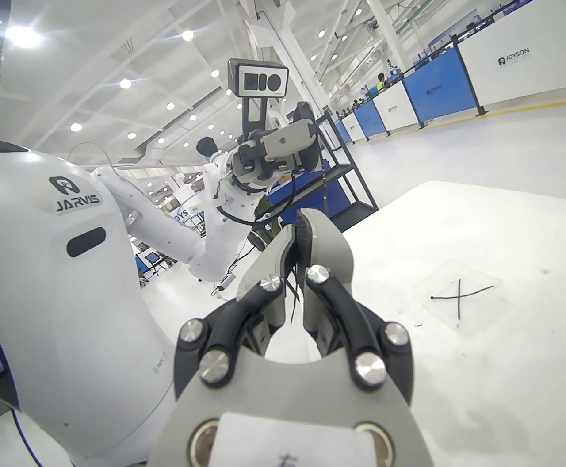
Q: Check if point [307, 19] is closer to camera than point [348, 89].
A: yes
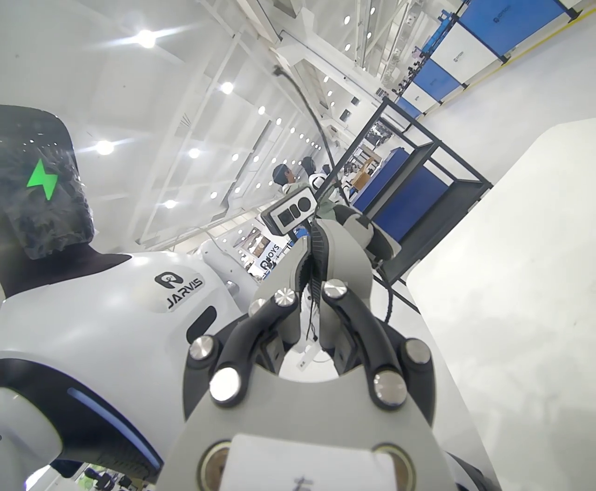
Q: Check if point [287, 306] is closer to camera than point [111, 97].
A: yes
